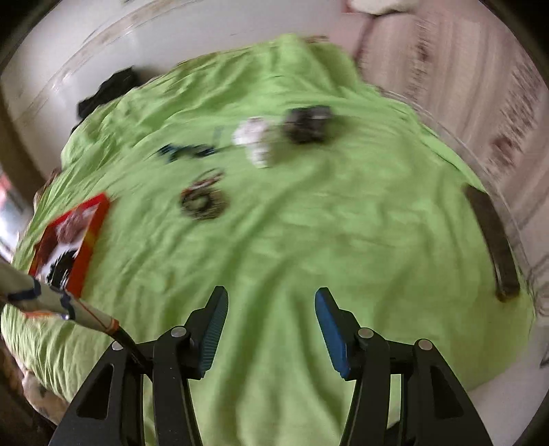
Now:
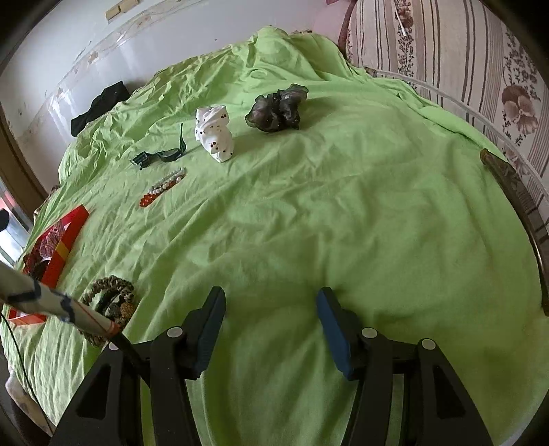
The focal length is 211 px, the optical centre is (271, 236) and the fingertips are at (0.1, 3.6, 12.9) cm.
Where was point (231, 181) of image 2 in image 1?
[281, 189]
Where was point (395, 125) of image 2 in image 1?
[402, 152]
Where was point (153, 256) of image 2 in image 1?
[219, 249]
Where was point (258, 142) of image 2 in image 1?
[290, 152]
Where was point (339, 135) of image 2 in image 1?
[359, 157]
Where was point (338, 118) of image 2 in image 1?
[356, 140]
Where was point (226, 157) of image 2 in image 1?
[268, 165]
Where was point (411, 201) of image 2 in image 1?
[408, 218]
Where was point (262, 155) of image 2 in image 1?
[298, 166]
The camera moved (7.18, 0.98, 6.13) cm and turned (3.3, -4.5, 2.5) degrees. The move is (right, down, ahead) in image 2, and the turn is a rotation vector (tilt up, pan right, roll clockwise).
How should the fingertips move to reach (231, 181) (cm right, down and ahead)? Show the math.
In image 1: (281, 189)
Lens distortion: small
Without the rotation = (281, 189) rotated by (-3.3, 4.5, -2.5) degrees = (296, 201)
Shift in x = 296 - 231 = 65 px
Pixels from centre = 296 - 271 = 25 px
Depth = (focal length * move right - pixels from centre * move ahead) / shift = (211 * 7.18 - 25 * 6.13) / 65 = (1514.98 - 153.25) / 65 = 1361.73 / 65 = 20.9 cm
Right of the camera: about -4.0 cm
Down from the camera: about -5.6 cm
From the fingertips = (right, down, depth) - fingertips = (-4.0, -5.6, 20.9) - (0.1, 3.6, 12.9) = (-4.1, -9.2, 8.0) cm
If I closed now, would that point be between the fingertips? no
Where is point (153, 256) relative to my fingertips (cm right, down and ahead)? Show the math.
In image 1: (219, 249)
Lens distortion: too large to triangulate
Estimated depth: about 17.9 cm
Right of the camera: about -11.3 cm
Down from the camera: about 1.9 cm
From the fingertips = (right, down, depth) - fingertips = (-11.3, 1.9, 17.9) - (0.1, 3.6, 12.9) = (-11.4, -1.7, 5.0) cm
If I closed now, would that point be between the fingertips? no
